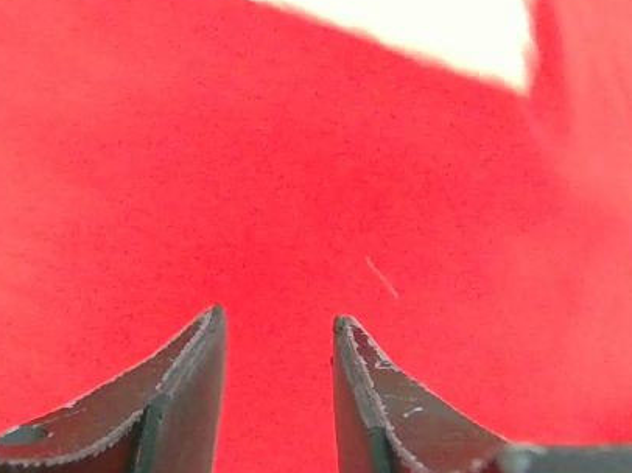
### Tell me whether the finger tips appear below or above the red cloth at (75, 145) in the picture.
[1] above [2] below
2

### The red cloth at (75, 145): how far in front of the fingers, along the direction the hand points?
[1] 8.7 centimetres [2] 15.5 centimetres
1

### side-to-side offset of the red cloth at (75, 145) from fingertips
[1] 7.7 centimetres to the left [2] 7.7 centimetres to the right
1

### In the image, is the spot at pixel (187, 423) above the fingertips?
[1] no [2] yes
1

